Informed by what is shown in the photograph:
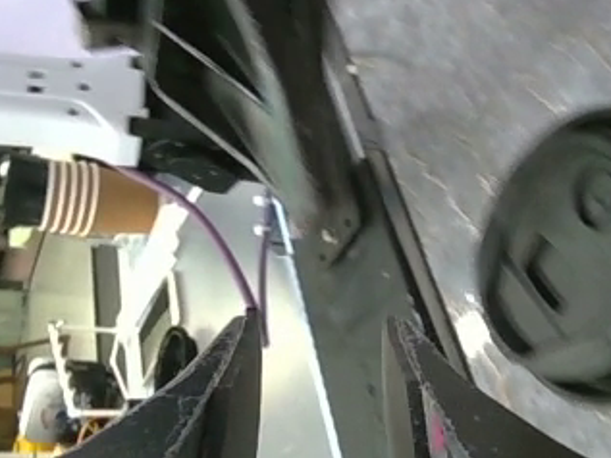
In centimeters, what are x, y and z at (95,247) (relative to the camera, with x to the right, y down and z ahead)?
(-131.5, 11.4, 477.5)

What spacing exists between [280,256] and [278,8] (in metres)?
0.432

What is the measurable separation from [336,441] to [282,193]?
333mm

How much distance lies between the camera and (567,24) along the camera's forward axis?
373 mm

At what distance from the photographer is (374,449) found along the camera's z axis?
47.5 centimetres

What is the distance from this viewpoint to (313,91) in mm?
217

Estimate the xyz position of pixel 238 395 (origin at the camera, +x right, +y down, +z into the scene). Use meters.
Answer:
(-0.010, 0.024, 0.111)

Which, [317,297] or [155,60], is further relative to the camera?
[317,297]

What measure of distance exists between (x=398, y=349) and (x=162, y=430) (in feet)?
0.155

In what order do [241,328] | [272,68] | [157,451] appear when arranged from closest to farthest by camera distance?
[157,451] < [241,328] < [272,68]

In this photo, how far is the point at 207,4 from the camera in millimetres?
231

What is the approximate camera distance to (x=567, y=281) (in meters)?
0.211

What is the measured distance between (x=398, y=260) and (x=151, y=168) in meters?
0.182

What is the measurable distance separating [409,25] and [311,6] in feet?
1.001

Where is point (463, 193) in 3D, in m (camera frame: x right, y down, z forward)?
(0.091, -0.021, 0.432)

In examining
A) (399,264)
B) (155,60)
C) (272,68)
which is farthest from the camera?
(399,264)

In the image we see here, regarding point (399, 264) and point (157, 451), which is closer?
point (157, 451)

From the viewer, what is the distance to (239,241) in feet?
2.361

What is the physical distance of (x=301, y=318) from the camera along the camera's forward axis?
0.586 m

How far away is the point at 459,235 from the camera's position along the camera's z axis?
431 millimetres

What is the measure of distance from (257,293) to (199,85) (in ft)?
1.431

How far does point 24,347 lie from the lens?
5.334m
